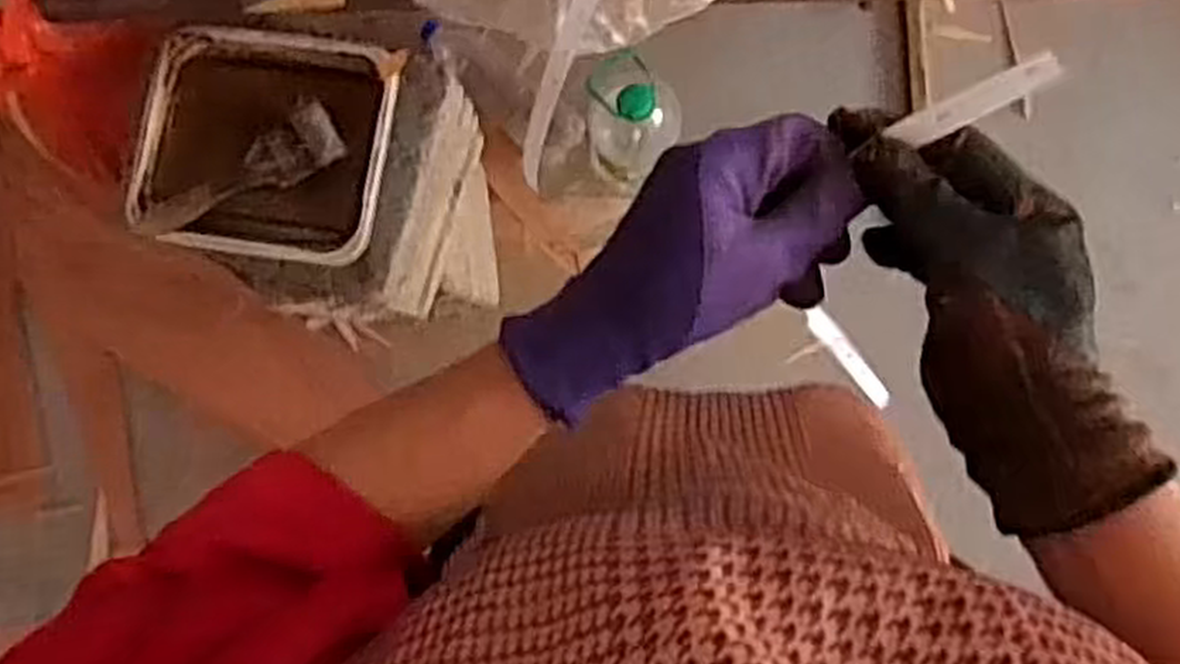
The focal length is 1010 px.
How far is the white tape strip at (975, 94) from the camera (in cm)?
34.1
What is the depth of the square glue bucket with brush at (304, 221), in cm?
73.1
